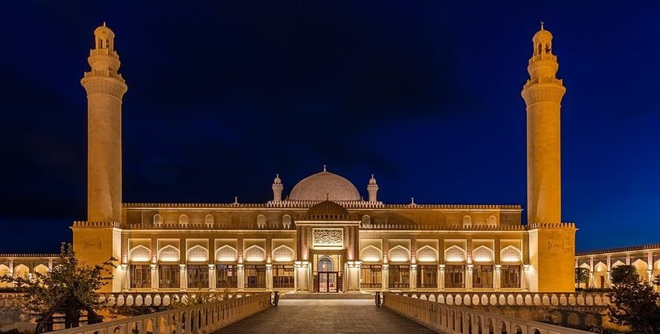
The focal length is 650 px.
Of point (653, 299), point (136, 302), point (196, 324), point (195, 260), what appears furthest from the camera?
point (195, 260)

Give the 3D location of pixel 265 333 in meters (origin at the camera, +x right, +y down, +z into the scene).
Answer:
(-1.41, 3.61, 14.03)

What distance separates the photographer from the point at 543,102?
3656cm

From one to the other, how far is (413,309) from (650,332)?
916cm

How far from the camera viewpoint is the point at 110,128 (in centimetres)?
3588

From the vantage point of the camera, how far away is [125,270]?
3516 centimetres

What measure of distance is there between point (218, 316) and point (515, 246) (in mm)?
24382

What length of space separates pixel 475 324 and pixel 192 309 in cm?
560

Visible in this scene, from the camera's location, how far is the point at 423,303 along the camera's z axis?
55.7 ft

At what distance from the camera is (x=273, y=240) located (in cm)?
3600

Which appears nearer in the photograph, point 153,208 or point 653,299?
point 653,299

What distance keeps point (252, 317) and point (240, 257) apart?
17.2m

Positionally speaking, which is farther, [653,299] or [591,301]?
[591,301]

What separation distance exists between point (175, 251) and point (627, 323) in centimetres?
2312

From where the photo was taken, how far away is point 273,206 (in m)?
41.3

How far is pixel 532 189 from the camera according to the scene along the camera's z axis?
36531 millimetres

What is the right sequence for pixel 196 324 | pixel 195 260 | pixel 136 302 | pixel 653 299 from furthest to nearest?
pixel 195 260 → pixel 136 302 → pixel 653 299 → pixel 196 324

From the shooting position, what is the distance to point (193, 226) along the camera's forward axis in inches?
1420

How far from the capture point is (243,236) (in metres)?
36.1

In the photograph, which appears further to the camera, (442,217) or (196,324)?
(442,217)

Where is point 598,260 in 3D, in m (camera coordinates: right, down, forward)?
(18.67, 6.51, 45.03)

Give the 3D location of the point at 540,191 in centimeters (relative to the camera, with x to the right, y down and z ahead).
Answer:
(1170, 136, 3603)

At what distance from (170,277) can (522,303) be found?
1876 centimetres
